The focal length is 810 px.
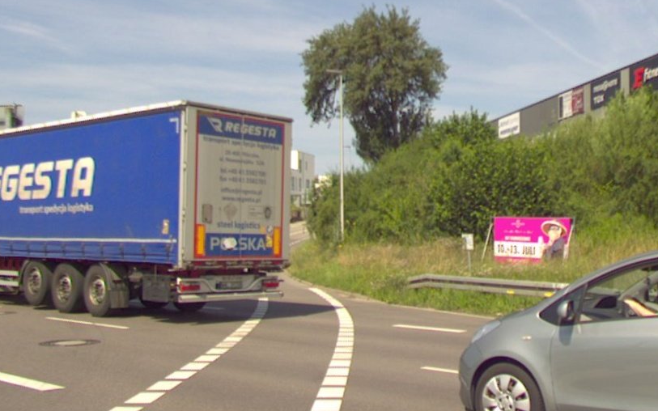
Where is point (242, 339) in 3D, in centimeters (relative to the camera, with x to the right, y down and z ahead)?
(-136, 208, 1303)

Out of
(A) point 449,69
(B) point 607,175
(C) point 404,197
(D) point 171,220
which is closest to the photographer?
(D) point 171,220

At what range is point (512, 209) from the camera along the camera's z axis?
2951 cm

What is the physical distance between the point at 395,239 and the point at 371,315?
17.0m

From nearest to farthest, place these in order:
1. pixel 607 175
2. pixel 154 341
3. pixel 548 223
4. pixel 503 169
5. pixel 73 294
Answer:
pixel 154 341 < pixel 73 294 < pixel 548 223 < pixel 503 169 < pixel 607 175

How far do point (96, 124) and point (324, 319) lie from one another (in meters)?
5.87

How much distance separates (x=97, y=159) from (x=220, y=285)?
13.3 feet

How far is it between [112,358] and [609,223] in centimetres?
2122

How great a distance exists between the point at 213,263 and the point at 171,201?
4.98 feet

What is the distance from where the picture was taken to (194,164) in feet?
47.1

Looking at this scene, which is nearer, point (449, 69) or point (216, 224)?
point (216, 224)

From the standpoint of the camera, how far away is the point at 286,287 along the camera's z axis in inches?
615

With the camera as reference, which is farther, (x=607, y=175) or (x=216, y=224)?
(x=607, y=175)

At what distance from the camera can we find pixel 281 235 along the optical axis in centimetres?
1532

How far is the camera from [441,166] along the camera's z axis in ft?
122

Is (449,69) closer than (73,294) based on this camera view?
No

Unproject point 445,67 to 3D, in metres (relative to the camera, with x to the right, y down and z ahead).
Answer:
(8.09, -9.24, 55.39)

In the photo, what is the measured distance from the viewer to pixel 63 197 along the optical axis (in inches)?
691

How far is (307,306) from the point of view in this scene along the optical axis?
20103mm

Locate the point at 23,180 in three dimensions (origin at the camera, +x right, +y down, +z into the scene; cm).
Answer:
(-676, -54, 1879)

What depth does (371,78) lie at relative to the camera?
51.5 m

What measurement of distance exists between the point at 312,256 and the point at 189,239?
8.38ft

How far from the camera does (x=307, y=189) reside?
15.8 m
